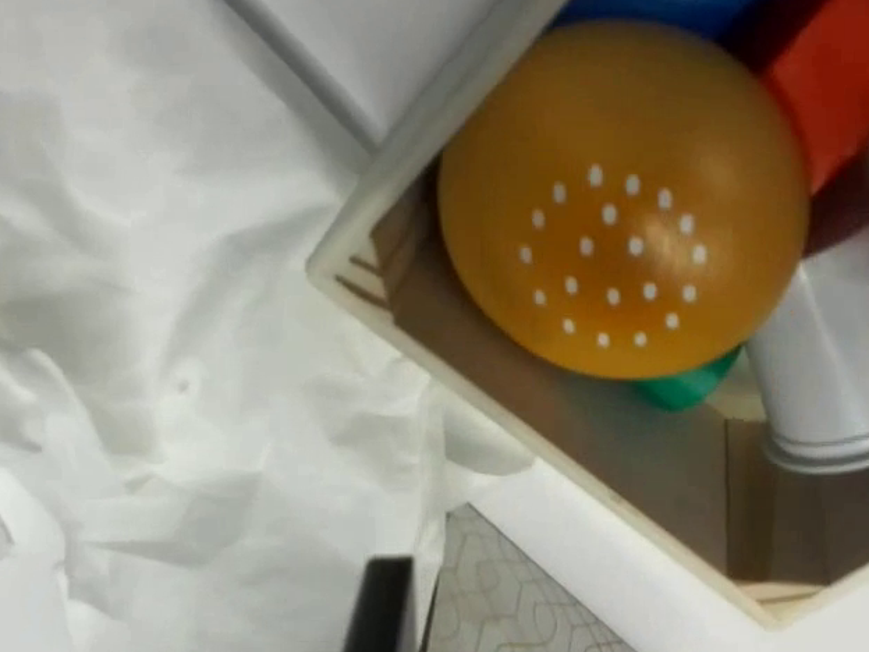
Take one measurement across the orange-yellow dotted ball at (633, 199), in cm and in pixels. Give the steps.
Real span ≈ 6.5 cm
Endpoints: (509, 339), (748, 71)
Span in the image = √((748 − 509)² + (339 − 71)²) = 359 px
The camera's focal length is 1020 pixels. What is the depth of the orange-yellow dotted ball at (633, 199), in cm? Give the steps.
Distance from the camera = focal length × real span / span in the image = 1020 × 6.5 / 359 = 18.5 cm
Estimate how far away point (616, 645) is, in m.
0.337
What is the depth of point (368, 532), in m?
0.260
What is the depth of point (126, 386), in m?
0.242
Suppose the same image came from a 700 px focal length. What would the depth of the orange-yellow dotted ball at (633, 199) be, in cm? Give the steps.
Distance from the camera = focal length × real span / span in the image = 700 × 6.5 / 359 = 12.7 cm
